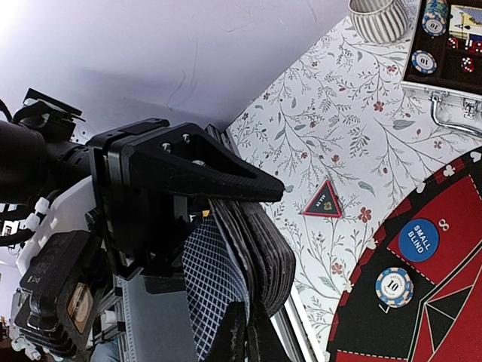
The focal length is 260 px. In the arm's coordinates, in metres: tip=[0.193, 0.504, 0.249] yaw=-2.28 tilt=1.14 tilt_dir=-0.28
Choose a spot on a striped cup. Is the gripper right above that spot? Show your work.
Striped cup: at (380, 20)
Going straight down, the gripper lands at: (381, 299)
Offset right in the picture ~ 0.140 m
Offset up in the picture ~ 0.355 m
Picture right, in the arm's axes = (cos(yaw), sin(yaw)) = (cos(-2.28), sin(-2.28)) = (-0.651, -0.759)
Picture up, in the arm's axes = (-sin(yaw), cos(yaw)) = (0.759, -0.651)
Move = offset right * picture right + offset up * picture up = 0.140 * (-0.651, -0.759) + 0.355 * (0.759, -0.651) = (0.178, -0.337) m
New position = tip + move = (0.193, 0.504) + (0.178, -0.337) = (0.371, 0.167) m
Length of the move = sqrt(0.178**2 + (-0.337)**2) = 0.381 m
Lined up (within 0.02 m)? 0.381 >= 0.02, so no
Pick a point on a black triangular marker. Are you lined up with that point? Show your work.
Black triangular marker: at (324, 205)
Going straight down, the gripper lands at: (381, 299)
Offset right in the picture ~ -0.057 m
Offset up in the picture ~ 0.140 m
Picture right, in the arm's axes = (cos(yaw), sin(yaw)) = (cos(-2.28), sin(-2.28)) = (-0.651, -0.759)
Picture up, in the arm's axes = (-sin(yaw), cos(yaw)) = (0.759, -0.651)
Move = offset right * picture right + offset up * picture up = -0.057 * (-0.651, -0.759) + 0.140 * (0.759, -0.651) = (0.143, -0.048) m
New position = tip + move = (0.193, 0.504) + (0.143, -0.048) = (0.336, 0.456) m
Length of the move = sqrt(0.143**2 + (-0.048)**2) = 0.151 m
Lined up (within 0.02 m)? 0.151 >= 0.02, so no
